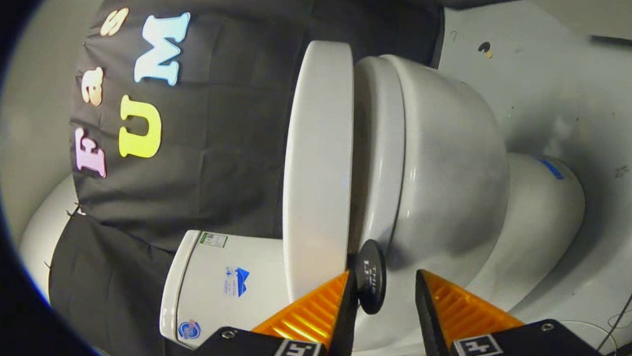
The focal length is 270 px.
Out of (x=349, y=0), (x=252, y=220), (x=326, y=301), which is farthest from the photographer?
(x=252, y=220)

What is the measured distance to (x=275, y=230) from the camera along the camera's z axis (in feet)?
3.959

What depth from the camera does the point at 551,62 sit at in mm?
317

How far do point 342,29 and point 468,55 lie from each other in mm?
467

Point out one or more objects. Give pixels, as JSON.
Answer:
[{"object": "white lid", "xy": [317, 167]}, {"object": "seat", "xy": [381, 142]}, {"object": "small black round knob", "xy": [370, 274]}]

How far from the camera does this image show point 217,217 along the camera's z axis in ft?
3.943

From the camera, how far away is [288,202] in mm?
136

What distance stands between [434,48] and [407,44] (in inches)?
4.34

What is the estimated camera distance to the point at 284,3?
799 millimetres

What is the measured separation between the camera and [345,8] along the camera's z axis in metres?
0.787

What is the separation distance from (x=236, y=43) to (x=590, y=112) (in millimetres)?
1102

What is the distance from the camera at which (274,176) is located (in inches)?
43.40

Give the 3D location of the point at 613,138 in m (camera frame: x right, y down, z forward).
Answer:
(0.434, -0.063, 0.203)

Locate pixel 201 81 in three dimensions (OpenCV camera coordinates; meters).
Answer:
(-0.498, -0.430, 0.964)

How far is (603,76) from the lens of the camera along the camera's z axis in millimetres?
207

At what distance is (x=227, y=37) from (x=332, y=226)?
1050 mm

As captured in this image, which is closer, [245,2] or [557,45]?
[557,45]

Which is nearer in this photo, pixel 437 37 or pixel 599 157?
pixel 599 157
